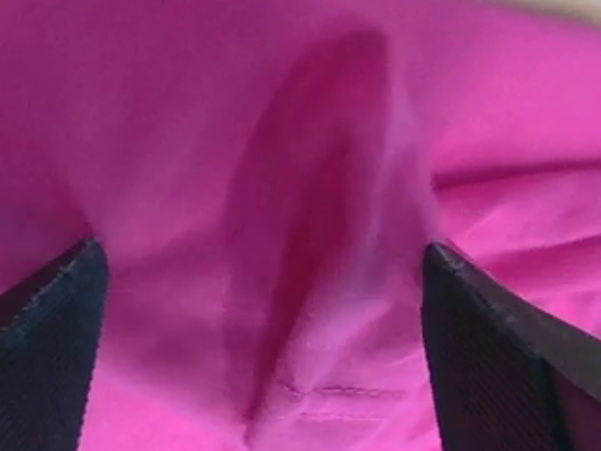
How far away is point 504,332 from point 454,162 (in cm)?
11.3

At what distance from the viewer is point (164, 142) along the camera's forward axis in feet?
0.503

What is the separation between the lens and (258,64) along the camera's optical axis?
153 millimetres

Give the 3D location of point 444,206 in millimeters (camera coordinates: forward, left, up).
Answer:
(211, -40, 6)

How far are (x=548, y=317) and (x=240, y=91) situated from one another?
0.258 ft

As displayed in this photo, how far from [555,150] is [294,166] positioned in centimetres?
9.6

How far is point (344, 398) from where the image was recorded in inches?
8.31

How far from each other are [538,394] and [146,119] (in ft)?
0.307

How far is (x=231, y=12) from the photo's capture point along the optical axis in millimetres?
144

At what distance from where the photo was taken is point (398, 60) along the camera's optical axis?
6.92 inches

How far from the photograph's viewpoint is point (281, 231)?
177 mm

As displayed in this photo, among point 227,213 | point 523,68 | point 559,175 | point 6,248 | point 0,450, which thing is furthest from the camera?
point 559,175

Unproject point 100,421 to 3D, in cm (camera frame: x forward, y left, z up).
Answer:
(21.8, 5.8, -5.6)

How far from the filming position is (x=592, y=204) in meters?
0.237

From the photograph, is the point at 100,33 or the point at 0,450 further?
the point at 100,33

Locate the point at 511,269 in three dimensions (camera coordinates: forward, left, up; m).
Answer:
(0.244, -0.067, -0.014)

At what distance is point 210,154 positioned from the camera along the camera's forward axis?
0.531ft

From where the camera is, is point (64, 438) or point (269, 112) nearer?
point (64, 438)

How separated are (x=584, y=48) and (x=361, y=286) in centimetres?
9.3

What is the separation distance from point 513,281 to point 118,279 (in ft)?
0.440

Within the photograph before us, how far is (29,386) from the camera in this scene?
10.1cm

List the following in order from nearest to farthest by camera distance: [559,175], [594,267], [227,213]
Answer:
1. [227,213]
2. [559,175]
3. [594,267]

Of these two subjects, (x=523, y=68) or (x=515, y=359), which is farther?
(x=523, y=68)
